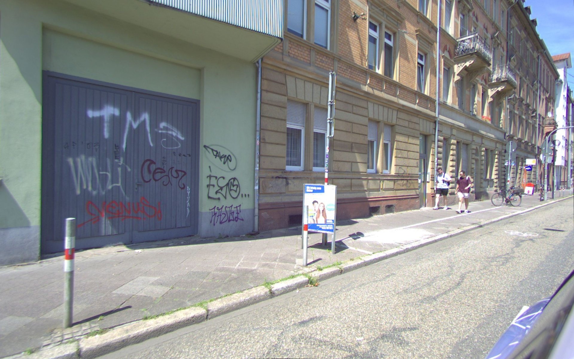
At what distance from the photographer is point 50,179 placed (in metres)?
4.81

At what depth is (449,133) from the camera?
50.1 ft

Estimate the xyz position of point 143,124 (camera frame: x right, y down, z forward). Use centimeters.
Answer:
(-268, -96, 572)

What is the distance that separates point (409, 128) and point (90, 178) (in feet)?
37.5

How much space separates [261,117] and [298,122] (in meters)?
1.46

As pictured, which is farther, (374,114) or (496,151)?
(496,151)

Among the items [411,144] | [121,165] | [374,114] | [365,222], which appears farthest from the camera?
[411,144]

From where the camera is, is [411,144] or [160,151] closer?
[160,151]

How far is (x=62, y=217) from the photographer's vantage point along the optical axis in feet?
16.1

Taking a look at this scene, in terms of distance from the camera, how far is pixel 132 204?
18.4 feet

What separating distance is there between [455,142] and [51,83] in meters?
17.0

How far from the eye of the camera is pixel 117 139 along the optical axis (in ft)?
17.8

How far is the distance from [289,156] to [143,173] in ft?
14.1

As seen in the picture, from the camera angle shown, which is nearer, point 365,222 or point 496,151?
point 365,222

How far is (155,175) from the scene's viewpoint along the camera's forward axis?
19.3 ft

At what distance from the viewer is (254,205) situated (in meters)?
7.20

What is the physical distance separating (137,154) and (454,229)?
8.45m

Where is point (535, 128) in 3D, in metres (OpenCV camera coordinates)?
(25.90, -4.72, 30.47)

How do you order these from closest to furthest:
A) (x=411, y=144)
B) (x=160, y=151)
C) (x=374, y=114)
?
(x=160, y=151) → (x=374, y=114) → (x=411, y=144)

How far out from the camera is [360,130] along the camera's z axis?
10081mm

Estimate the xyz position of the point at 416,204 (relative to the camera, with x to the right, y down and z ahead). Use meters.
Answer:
(5.74, 1.18, 12.78)

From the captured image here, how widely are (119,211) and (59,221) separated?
88 cm

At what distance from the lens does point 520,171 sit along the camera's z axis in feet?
86.2
